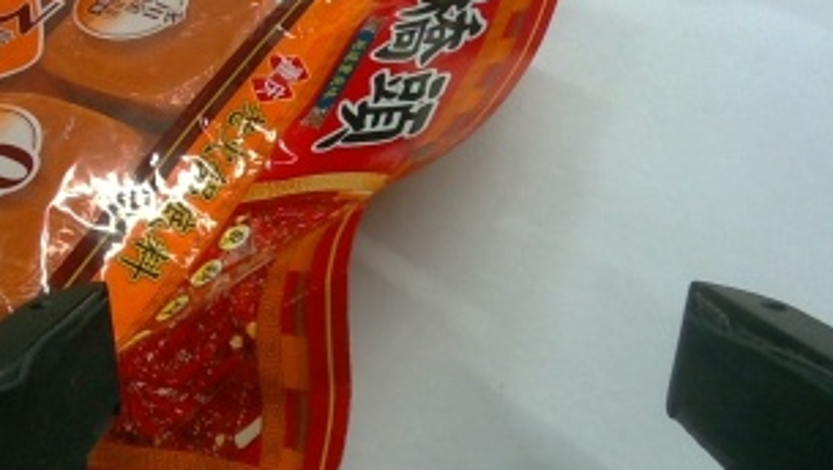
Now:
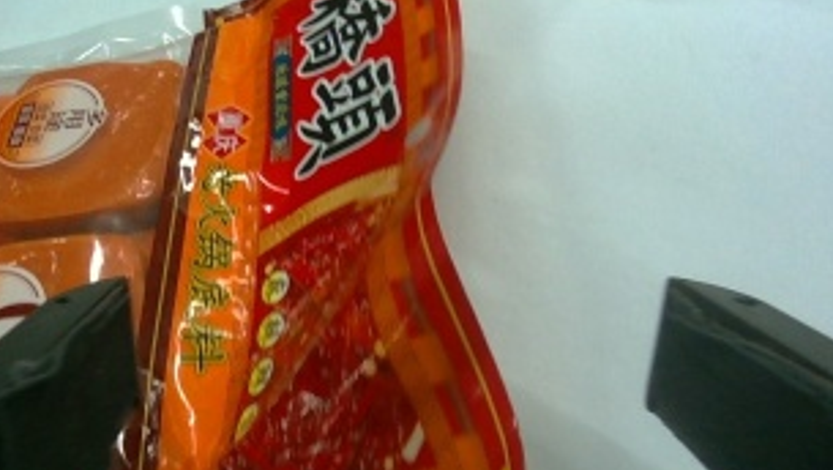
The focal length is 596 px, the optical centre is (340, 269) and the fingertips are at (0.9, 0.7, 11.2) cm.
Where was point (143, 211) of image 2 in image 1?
[163, 117]
